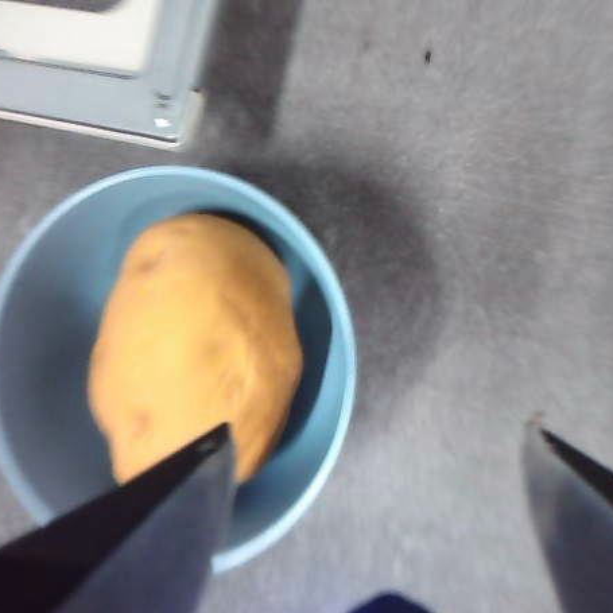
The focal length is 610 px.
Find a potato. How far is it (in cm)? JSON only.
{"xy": [197, 349], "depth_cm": 18.0}
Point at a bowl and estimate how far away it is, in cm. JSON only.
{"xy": [47, 441], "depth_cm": 20.6}
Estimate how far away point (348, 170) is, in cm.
23.1
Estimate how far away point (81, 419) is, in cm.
22.0
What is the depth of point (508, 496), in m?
0.217
